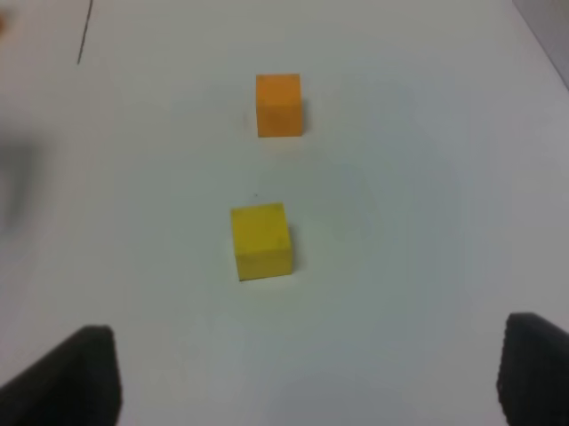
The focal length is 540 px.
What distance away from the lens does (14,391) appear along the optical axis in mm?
89

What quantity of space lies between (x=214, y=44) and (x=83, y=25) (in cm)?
15.3

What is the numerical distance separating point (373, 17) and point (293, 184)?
275 millimetres

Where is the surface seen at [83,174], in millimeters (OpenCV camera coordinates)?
(-176, -34, 472)

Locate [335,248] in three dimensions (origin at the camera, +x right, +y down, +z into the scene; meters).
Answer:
(0.039, 0.027, 0.428)

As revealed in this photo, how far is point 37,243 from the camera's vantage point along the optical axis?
0.426 metres

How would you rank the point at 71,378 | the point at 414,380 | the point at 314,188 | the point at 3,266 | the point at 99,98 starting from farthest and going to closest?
1. the point at 99,98
2. the point at 314,188
3. the point at 3,266
4. the point at 414,380
5. the point at 71,378

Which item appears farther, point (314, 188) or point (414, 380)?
point (314, 188)

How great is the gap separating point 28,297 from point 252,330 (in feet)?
0.541

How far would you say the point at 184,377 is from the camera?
0.361 m

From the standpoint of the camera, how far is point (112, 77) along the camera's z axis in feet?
1.819

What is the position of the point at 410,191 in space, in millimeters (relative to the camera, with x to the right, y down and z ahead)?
(106, -19, 466)

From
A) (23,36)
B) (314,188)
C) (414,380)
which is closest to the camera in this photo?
(414,380)

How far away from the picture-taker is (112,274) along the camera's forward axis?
1.344 ft

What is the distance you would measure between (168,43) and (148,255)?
279mm

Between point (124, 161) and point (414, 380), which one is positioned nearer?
point (414, 380)

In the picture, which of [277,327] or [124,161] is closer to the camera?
[277,327]

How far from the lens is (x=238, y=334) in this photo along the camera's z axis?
0.381 m

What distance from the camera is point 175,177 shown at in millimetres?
472

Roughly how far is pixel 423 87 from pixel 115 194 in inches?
12.57

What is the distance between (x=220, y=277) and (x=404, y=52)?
336 millimetres

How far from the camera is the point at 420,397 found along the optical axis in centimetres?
35.6

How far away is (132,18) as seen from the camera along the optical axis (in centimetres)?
62.2
